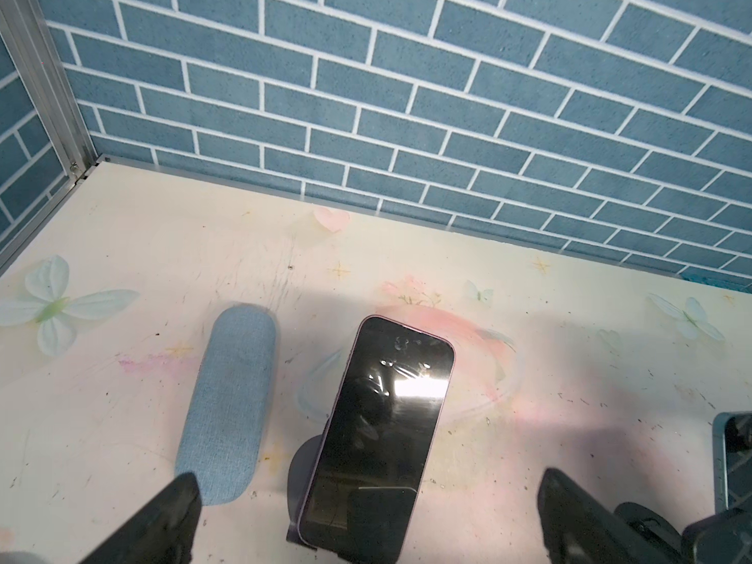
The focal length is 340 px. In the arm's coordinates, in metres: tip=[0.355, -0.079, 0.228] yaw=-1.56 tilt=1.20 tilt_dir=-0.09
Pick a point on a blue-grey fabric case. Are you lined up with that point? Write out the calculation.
Blue-grey fabric case: pixel (230, 408)
Going straight down, the gripper lands: below the image
Offset right in the image ≈ -0.064 m
Offset up in the image ≈ 0.094 m
Image right, in the arm's axes = (cos(yaw), sin(yaw)) = (cos(-1.56), sin(-1.56)) = (0.011, -1.000)
Image up, in the arm's axes = (-sin(yaw), cos(yaw)) = (1.000, 0.011)
Move = offset right · image right + offset up · image up = -0.064 · (0.011, -1.000) + 0.094 · (1.000, 0.011) = (0.093, 0.065) m
New position = tip + move = (0.355, -0.079) + (0.093, 0.065) = (0.448, -0.014) m
Length of the move = √(0.093² + 0.065²) = 0.113 m
Lined up (within 0.02 m)? 0.113 ≥ 0.02, so no
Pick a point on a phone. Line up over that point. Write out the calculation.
Phone: pixel (377, 429)
Going straight down, the gripper lands: below the image
Offset right in the image ≈ 0.041 m
Offset up in the image ≈ 0.061 m
Image right, in the arm's axes = (cos(yaw), sin(yaw)) = (cos(-1.56), sin(-1.56)) = (0.011, -1.000)
Image up, in the arm's axes = (-sin(yaw), cos(yaw)) = (1.000, 0.011)
Move = offset right · image right + offset up · image up = 0.041 · (0.011, -1.000) + 0.061 · (1.000, 0.011) = (0.061, -0.040) m
New position = tip + move = (0.355, -0.079) + (0.061, -0.040) = (0.416, -0.119) m
Length of the move = √(0.061² + (-0.040)²) = 0.073 m
Lined up before moving (within 0.02 m)? 0.073 ≥ 0.02, so no
